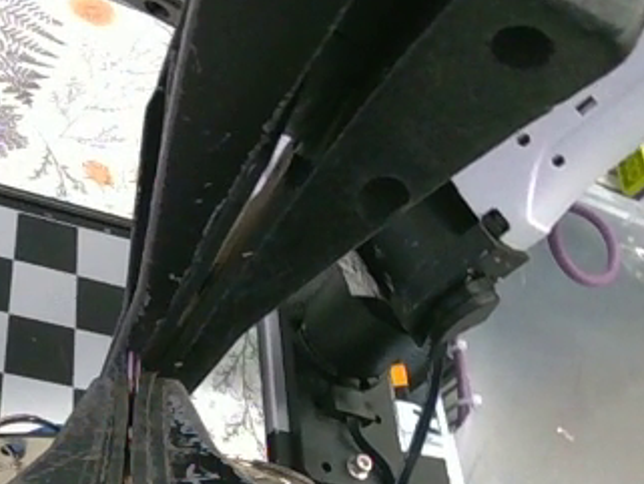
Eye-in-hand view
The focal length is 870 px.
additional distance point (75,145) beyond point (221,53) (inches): 16.7
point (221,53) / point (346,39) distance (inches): 0.7
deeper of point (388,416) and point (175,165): point (388,416)
